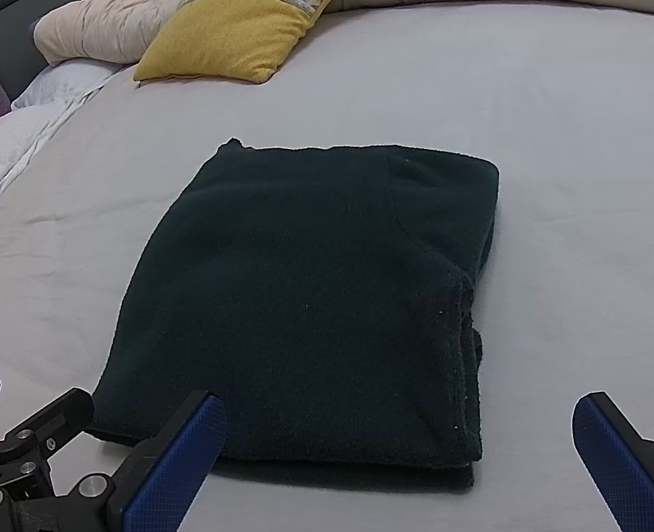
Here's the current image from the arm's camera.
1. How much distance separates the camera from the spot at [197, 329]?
201 millimeters
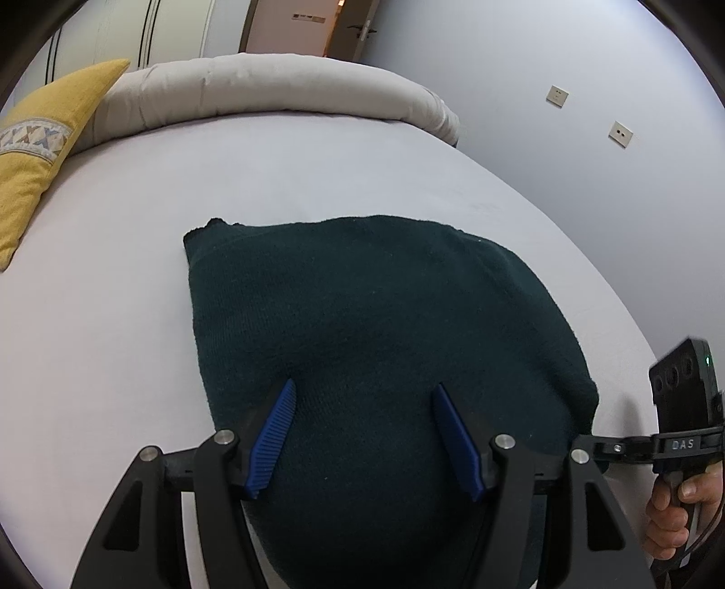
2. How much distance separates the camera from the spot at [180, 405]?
125 millimeters
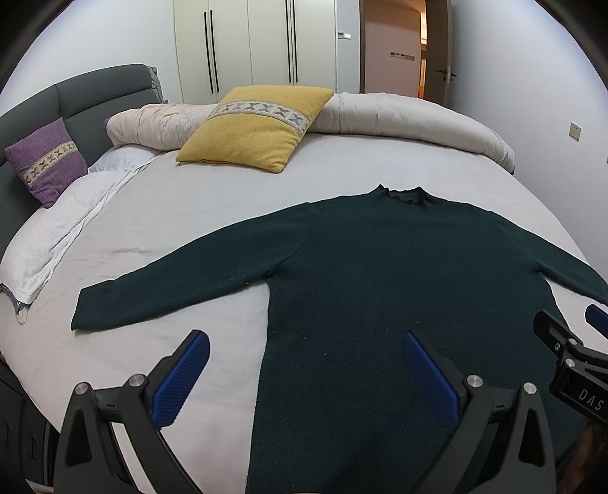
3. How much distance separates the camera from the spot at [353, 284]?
286 millimeters
